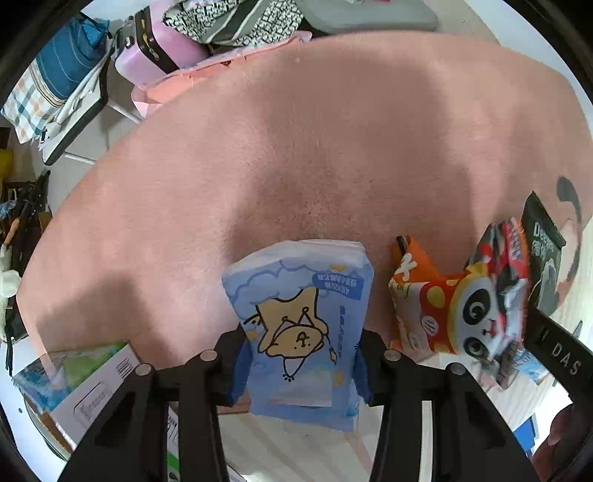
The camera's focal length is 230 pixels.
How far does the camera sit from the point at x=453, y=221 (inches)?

4.6 in

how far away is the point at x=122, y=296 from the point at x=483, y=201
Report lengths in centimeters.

27.0 cm

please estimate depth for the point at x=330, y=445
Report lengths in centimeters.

15.5 cm

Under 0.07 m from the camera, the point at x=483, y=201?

No

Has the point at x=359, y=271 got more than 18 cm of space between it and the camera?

No

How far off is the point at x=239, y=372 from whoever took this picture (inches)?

3.0 in

